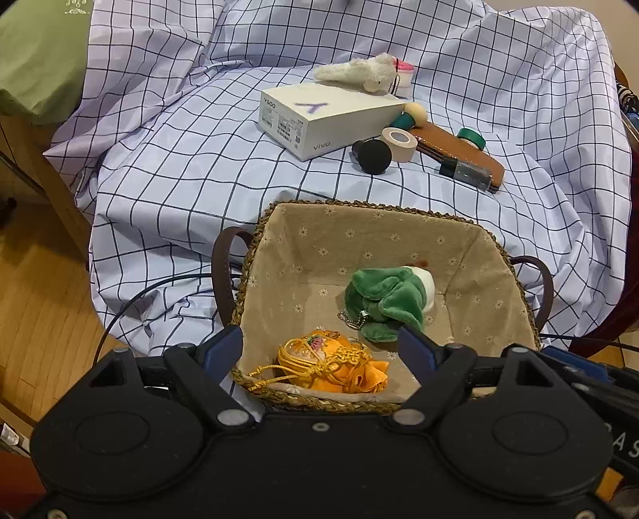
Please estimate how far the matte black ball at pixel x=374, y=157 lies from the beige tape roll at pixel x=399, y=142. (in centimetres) 7.2
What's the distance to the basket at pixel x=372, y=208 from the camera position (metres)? 0.292
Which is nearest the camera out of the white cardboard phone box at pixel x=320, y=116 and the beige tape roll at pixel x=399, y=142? white cardboard phone box
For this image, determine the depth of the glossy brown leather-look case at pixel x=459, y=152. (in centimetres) 39.2
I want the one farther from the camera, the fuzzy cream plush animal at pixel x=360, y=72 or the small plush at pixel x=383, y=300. fuzzy cream plush animal
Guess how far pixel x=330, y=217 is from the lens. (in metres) 0.288
